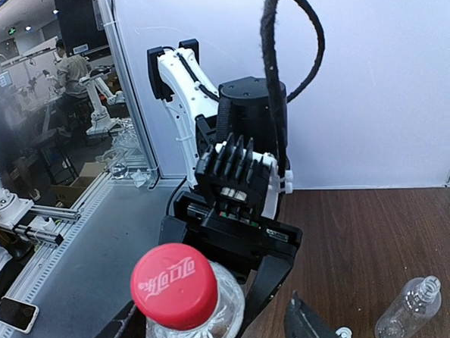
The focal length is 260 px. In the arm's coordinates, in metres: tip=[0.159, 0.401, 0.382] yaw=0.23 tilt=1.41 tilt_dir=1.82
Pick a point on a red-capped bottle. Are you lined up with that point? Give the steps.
Red-capped bottle: at (189, 298)
Going straight down, the gripper lands at: (215, 314)
Offset right in the image ~ -0.005 m
Offset up in the image ~ -0.007 m (measured parallel to the ground, though from here the point appears above the landing spot)
Image right, in the arm's axes = (cos(yaw), sin(yaw)) = (cos(0.23), sin(0.23)) = (0.974, 0.228)
Image up, in the arm's axes = (-sin(yaw), cos(yaw)) = (-0.228, 0.974)
Move = offset right * image right + offset up * image up = -0.005 * (0.974, 0.228) + (-0.007) * (-0.228, 0.974) = (-0.003, -0.008) m
Goal = tip + move = (0.159, 0.401) + (-0.003, -0.008) = (0.156, 0.393) m
Length of the move = sqrt((-0.003)**2 + (-0.008)**2) = 0.009 m
Lined up (within 0.02 m)? 0.009 < 0.02, so yes
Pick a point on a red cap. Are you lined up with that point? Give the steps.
Red cap: at (173, 282)
Going straight down, the gripper lands at: (215, 314)
Offset right in the image ~ -0.010 m
Offset up in the image ~ -0.002 m
Image right, in the arm's axes = (cos(yaw), sin(yaw)) = (cos(0.23), sin(0.23)) = (0.974, 0.228)
Image up, in the arm's axes = (-sin(yaw), cos(yaw)) = (-0.228, 0.974)
Move = offset right * image right + offset up * image up = -0.010 * (0.974, 0.228) + (-0.002) * (-0.228, 0.974) = (-0.009, -0.004) m
Goal = tip + move = (0.159, 0.401) + (-0.009, -0.004) = (0.150, 0.397) m
Length of the move = sqrt((-0.009)**2 + (-0.004)**2) = 0.010 m
Lined up (within 0.02 m)? 0.010 < 0.02, so yes
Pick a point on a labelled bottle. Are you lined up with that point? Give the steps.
Labelled bottle: at (418, 302)
Going straight down, the gripper lands at: (215, 314)
Offset right in the image ~ 0.246 m
Offset up in the image ~ 0.059 m
Image right, in the arm's axes = (cos(yaw), sin(yaw)) = (cos(0.23), sin(0.23)) = (0.974, 0.228)
Image up, in the arm's axes = (-sin(yaw), cos(yaw)) = (-0.228, 0.974)
Move = offset right * image right + offset up * image up = 0.246 * (0.974, 0.228) + 0.059 * (-0.228, 0.974) = (0.226, 0.114) m
Goal = tip + move = (0.159, 0.401) + (0.226, 0.114) = (0.385, 0.515) m
Length of the move = sqrt(0.226**2 + 0.114**2) = 0.253 m
Lined up (within 0.02 m)? 0.253 >= 0.02, so no
